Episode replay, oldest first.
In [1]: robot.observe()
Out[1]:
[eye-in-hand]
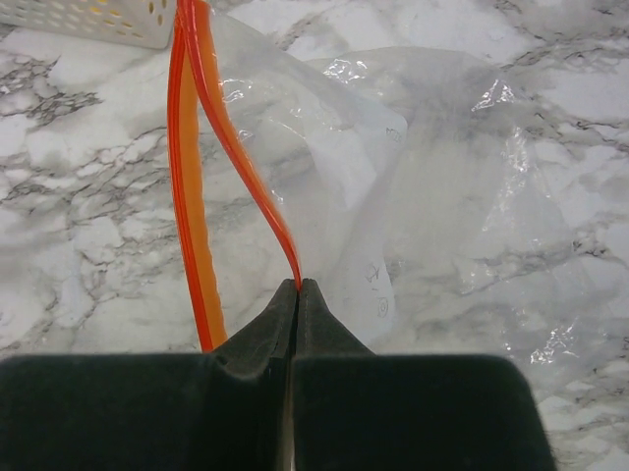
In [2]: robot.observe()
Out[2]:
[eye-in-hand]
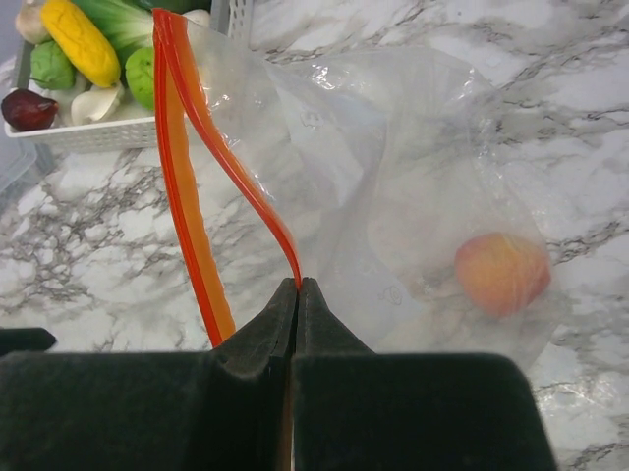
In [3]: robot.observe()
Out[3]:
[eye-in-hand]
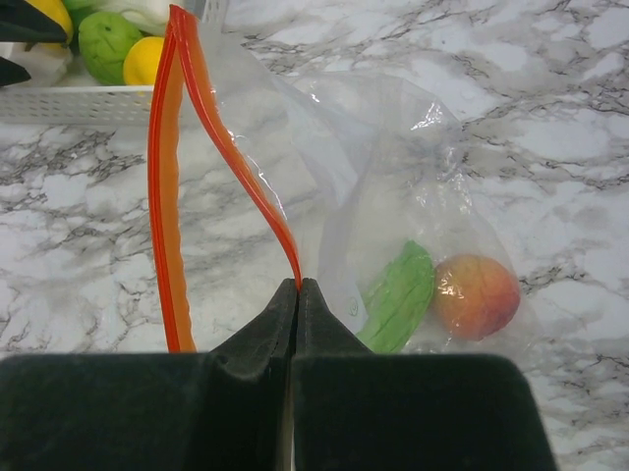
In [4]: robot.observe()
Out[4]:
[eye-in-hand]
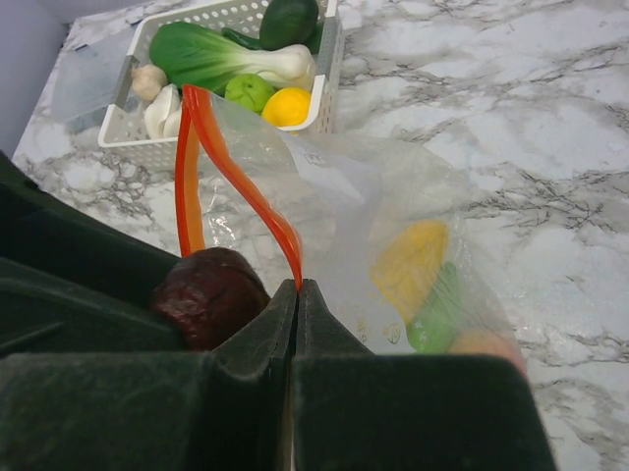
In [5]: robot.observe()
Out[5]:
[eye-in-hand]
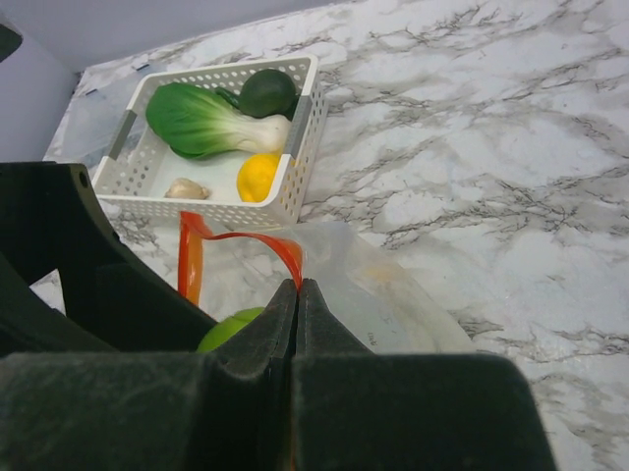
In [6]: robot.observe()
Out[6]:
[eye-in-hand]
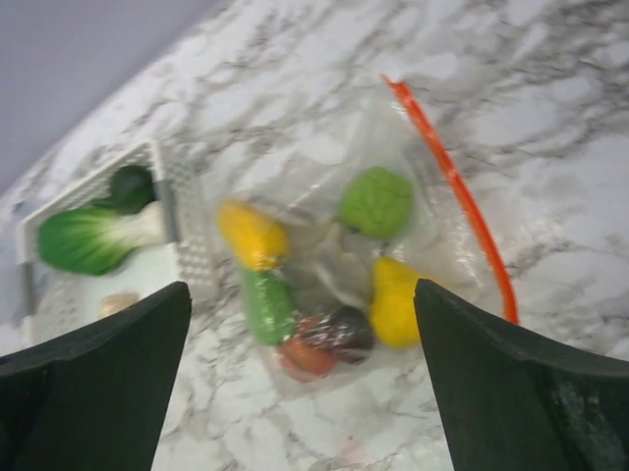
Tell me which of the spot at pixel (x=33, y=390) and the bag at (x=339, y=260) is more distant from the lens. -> bag at (x=339, y=260)
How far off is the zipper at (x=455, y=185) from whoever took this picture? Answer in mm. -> 374
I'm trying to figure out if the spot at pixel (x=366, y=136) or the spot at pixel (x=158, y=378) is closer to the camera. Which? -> spot at pixel (x=158, y=378)
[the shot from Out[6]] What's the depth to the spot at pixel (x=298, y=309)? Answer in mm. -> 343
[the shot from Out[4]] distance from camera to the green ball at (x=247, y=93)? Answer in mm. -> 445
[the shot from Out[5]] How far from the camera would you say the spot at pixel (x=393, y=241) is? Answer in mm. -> 422
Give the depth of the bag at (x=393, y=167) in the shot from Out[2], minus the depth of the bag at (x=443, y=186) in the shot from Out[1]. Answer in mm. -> 69
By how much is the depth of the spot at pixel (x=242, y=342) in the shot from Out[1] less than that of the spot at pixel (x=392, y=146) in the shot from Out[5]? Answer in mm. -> 384
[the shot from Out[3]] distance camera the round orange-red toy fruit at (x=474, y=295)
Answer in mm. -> 317
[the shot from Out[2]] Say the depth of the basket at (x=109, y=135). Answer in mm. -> 450
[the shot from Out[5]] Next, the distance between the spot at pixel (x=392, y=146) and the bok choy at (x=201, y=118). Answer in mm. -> 258
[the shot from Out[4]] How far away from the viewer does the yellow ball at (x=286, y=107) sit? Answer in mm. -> 411
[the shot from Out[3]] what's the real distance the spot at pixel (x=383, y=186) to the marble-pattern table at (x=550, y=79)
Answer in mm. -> 190
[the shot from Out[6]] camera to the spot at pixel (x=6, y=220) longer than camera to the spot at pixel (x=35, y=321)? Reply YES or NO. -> YES
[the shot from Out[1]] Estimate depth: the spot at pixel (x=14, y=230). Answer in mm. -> 335
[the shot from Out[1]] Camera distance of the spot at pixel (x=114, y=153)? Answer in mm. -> 331
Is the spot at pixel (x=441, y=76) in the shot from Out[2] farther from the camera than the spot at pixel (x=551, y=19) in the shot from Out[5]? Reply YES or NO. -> NO
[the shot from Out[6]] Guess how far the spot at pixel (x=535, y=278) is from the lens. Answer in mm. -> 340
